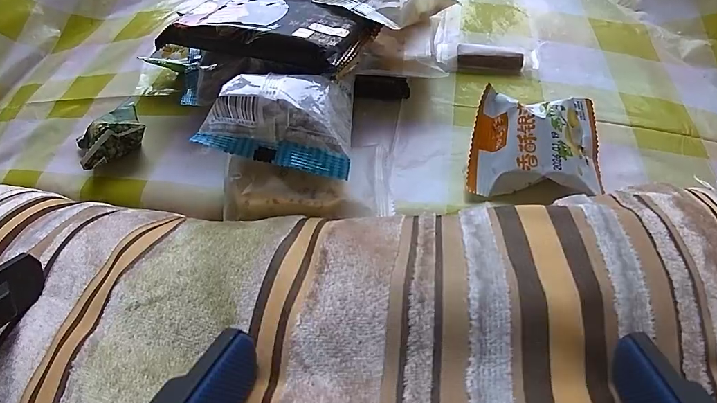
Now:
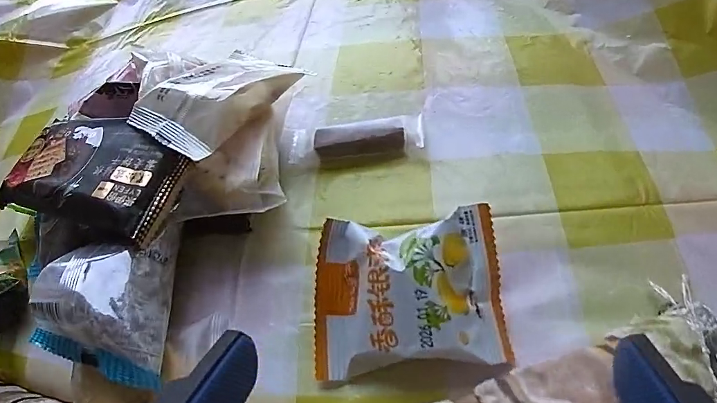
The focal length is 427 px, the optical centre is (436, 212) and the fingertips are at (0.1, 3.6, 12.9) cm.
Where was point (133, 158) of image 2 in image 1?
[327, 20]
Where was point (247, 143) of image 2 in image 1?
[415, 36]
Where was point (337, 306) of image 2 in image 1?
[487, 144]
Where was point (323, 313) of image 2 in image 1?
[477, 146]
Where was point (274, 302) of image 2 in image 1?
[429, 142]
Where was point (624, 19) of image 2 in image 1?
[678, 20]
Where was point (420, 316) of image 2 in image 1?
[554, 148]
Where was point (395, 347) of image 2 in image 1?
[535, 166]
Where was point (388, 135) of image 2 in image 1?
[512, 57]
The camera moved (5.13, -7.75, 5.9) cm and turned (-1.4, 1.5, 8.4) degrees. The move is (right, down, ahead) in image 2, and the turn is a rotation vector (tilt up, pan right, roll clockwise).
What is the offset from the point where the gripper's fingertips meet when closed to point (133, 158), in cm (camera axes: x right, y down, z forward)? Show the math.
Match in image 1: (327, 20)
Lens distortion: too large to triangulate
Estimated depth ≈ 15.1 cm
Right of the camera ≈ -13.2 cm
Down from the camera ≈ -2.4 cm
Offset = (right, down, depth) - fingertips = (-13.2, -2.4, 15.1) - (0.1, 3.6, 12.9) = (-13.3, -6.0, 2.2) cm
Between the fingers? no
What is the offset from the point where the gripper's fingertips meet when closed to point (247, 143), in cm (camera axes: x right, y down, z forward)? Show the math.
Match in image 1: (415, 36)
Lens distortion: too large to triangulate
Estimated depth ≈ 17.4 cm
Right of the camera ≈ -8.3 cm
Down from the camera ≈ -3.0 cm
Offset = (right, down, depth) - fingertips = (-8.3, -3.0, 17.4) - (0.1, 3.6, 12.9) = (-8.4, -6.6, 4.5) cm
Between the fingers? no
